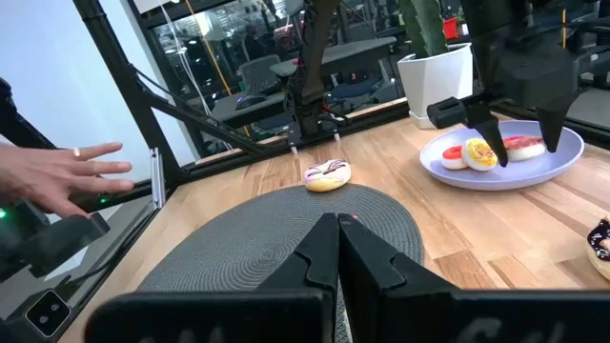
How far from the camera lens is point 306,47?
60.3cm

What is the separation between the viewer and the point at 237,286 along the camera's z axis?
14.26 inches

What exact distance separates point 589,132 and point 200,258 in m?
0.567

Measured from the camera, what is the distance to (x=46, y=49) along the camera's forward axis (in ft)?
8.054

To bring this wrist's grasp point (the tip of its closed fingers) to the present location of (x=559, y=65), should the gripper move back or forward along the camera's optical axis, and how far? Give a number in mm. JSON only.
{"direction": "forward", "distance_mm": 153}

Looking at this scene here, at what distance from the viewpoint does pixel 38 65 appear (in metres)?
2.410

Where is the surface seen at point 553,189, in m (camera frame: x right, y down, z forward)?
(0.283, 0.019, 0.358)

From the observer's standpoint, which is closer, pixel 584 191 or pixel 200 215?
pixel 584 191

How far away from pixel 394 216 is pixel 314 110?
1.325 ft

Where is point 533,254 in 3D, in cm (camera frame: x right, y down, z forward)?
(20.6, 7.6, 28.5)

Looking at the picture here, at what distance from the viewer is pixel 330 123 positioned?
761 millimetres

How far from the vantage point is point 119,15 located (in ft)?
9.883

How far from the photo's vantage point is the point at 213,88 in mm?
3519

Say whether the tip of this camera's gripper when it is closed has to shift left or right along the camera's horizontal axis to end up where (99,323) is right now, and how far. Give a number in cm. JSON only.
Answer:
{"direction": "left", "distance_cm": 3.5}

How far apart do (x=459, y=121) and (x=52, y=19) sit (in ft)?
10.903

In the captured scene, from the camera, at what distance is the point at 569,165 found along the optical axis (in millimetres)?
350

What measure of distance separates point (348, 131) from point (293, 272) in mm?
710

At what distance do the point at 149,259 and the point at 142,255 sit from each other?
0.029 metres

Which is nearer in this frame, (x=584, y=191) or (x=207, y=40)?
(x=584, y=191)

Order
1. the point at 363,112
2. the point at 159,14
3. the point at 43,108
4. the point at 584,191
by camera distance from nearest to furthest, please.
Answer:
the point at 584,191 → the point at 363,112 → the point at 43,108 → the point at 159,14

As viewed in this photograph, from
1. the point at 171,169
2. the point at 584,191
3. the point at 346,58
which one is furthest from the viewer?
the point at 346,58

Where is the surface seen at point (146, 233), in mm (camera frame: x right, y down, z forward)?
(-306, 114, 575)

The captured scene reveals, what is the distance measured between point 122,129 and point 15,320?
2.959 m

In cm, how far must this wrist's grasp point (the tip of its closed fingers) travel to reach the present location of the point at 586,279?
26.3

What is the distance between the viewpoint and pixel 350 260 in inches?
3.21

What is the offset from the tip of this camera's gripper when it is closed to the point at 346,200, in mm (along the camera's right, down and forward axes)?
(43, 23, 359)

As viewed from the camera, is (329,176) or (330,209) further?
(329,176)
